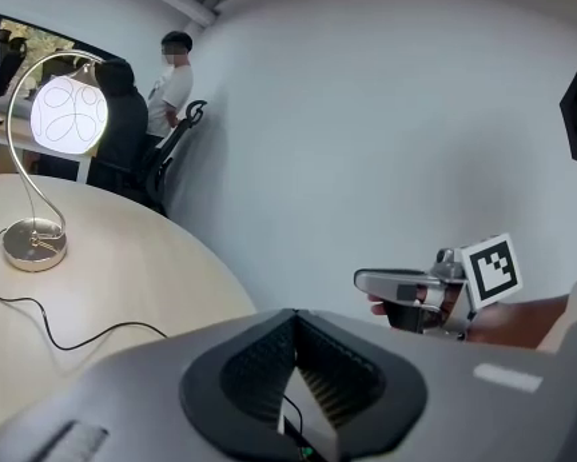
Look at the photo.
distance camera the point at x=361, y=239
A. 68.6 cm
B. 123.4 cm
A. 68.6 cm
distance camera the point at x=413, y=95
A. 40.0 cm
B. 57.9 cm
B. 57.9 cm
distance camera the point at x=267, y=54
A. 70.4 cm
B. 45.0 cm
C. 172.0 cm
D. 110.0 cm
D. 110.0 cm
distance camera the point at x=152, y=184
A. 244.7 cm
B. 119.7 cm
B. 119.7 cm
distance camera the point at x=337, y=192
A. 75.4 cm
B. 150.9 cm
A. 75.4 cm
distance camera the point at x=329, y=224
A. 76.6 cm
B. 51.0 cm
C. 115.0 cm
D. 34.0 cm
A. 76.6 cm
